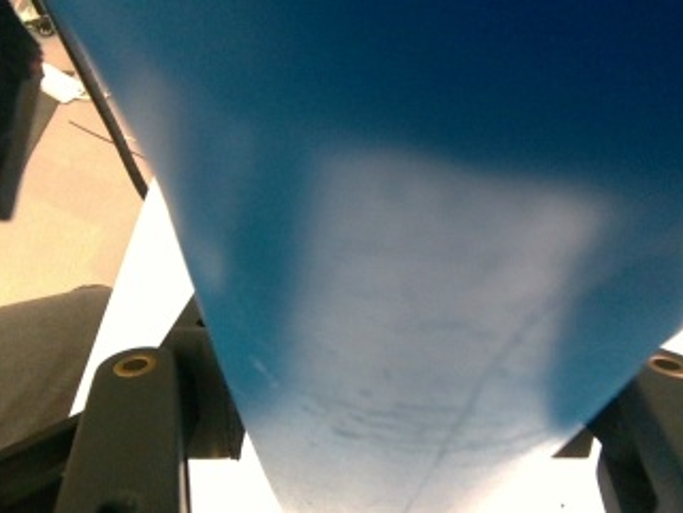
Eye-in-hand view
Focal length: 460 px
distance the spot at pixel (261, 225) to the spot at pixel (590, 236) (cm) = 3
the blue wall at (430, 246)-to-spot at pixel (607, 415) depth gap (cm) = 3
distance the spot at pixel (28, 308) to the blue wall at (430, 246) (cm) = 45
the spot at pixel (398, 467) / the spot at pixel (620, 402) distance (cm) = 4
the spot at pixel (590, 236) depth value (cm) = 4
distance from the spot at pixel (33, 261) to the spot at pixel (607, 415) (cm) = 126
